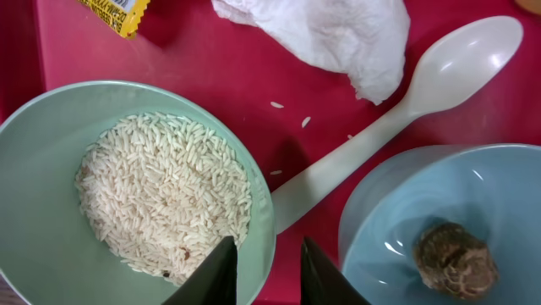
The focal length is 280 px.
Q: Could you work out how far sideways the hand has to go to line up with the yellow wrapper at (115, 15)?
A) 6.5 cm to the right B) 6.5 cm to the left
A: B)
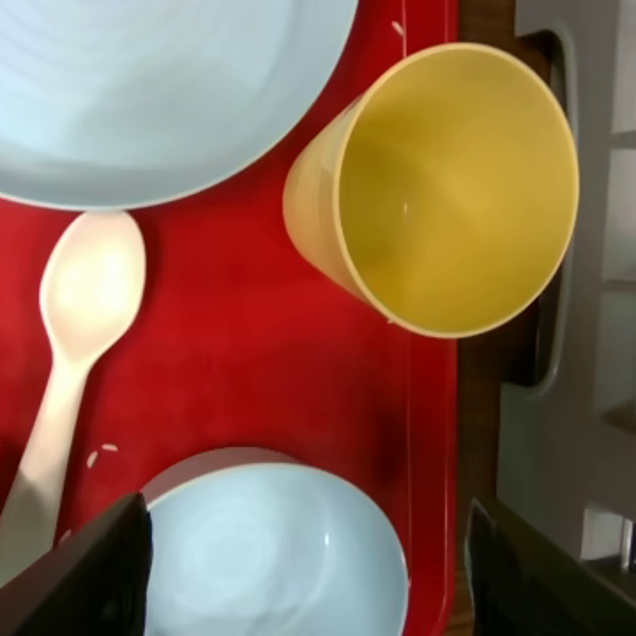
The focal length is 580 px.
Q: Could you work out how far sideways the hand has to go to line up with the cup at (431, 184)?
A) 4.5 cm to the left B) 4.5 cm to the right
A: B)
